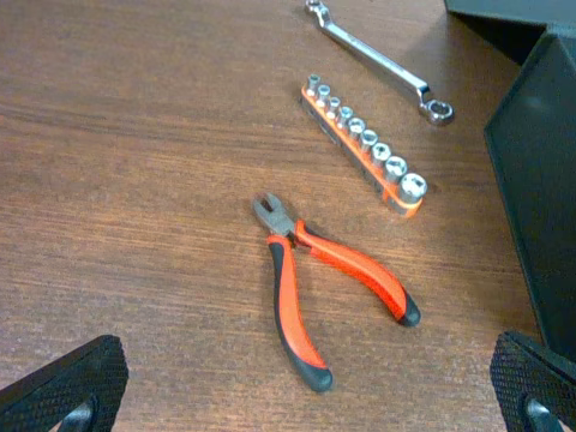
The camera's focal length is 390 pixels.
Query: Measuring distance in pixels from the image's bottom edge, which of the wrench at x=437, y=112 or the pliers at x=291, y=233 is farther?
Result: the wrench
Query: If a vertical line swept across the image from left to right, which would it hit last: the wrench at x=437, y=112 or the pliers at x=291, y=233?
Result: the wrench
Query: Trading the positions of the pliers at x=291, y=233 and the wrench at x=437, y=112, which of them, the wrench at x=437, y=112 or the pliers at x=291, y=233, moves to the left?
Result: the wrench
